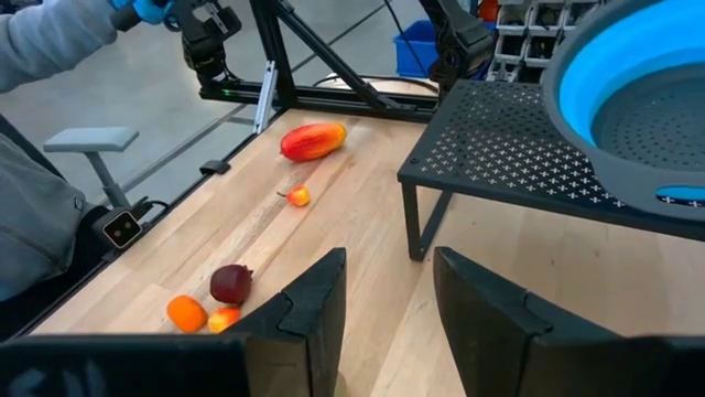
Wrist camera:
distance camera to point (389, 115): 76 centimeters.
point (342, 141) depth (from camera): 69 centimeters.
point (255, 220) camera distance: 57 centimeters.
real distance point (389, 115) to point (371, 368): 54 centimeters.
